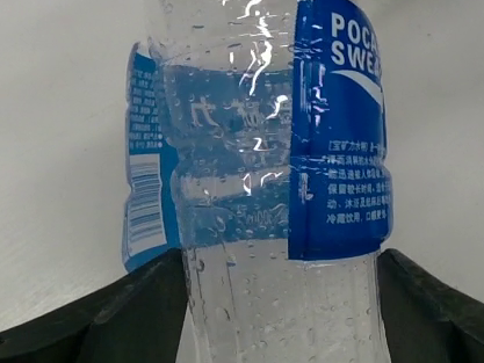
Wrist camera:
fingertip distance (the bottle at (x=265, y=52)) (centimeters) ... 6
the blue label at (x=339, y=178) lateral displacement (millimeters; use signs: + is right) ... 17
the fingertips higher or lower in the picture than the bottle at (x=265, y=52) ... lower
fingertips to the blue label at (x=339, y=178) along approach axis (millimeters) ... 5
